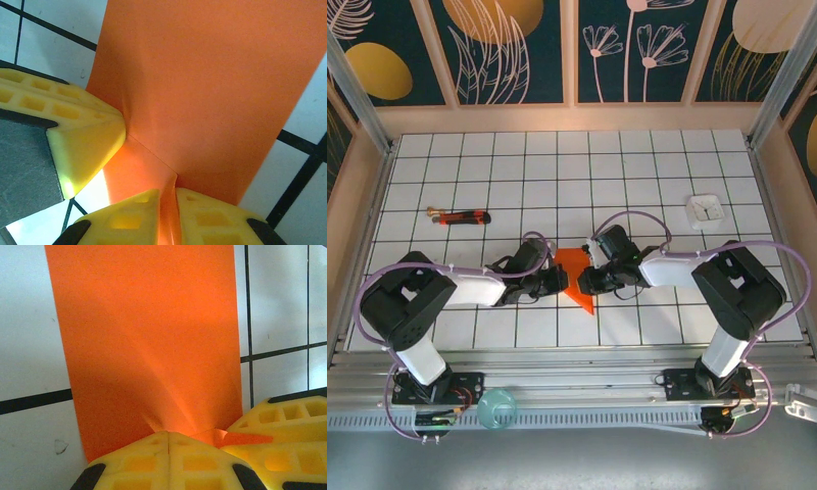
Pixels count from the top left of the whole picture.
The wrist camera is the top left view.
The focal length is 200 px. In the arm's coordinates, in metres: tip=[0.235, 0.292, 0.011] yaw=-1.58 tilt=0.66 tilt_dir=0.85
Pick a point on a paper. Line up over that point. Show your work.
Paper: at (214, 87)
Spot straight below the gripper: (170, 197)
Error right in the image ≈ 0.023 m
Error up in the image ≈ 0.049 m
Image right, in the arm's axes = (cos(yaw), sin(yaw)) = (cos(-1.58), sin(-1.58)) = (-0.009, -1.000)
Image up, in the arm's axes = (-sin(yaw), cos(yaw)) = (1.000, -0.009)
Move = error right * image right + error up * image up = 0.023 * (-0.009, -1.000) + 0.049 * (1.000, -0.009) = (0.049, -0.023) m
New position = tip + move = (0.235, 0.292) + (0.049, -0.023) = (0.284, 0.269) m
Distance to move = sqrt(0.049^2 + (-0.023)^2) = 0.054 m
Already lined up (within 0.02 m)? 0.054 >= 0.02, so no
